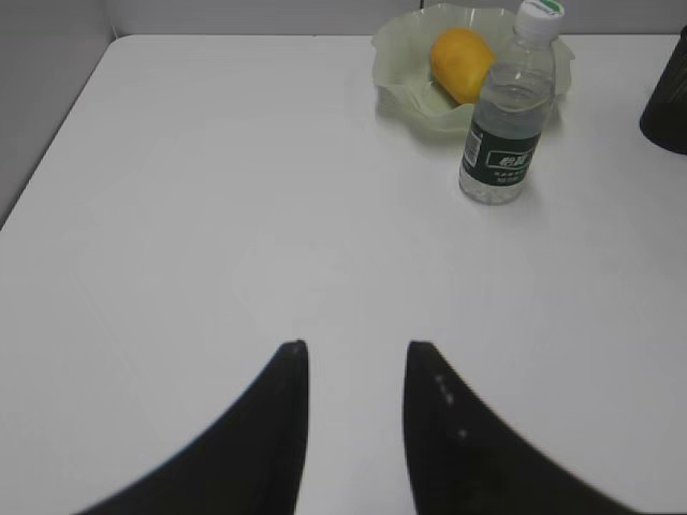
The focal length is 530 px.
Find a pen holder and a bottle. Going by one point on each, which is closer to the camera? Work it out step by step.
Pen holder: at (663, 118), depth ~ 52.3 cm
Bottle: at (519, 86), depth ~ 39.6 cm
Comparison: 39.6 < 52.3
Closer to the camera: bottle
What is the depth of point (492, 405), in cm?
35.2
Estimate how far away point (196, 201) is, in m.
0.48
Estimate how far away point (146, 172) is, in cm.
50.5
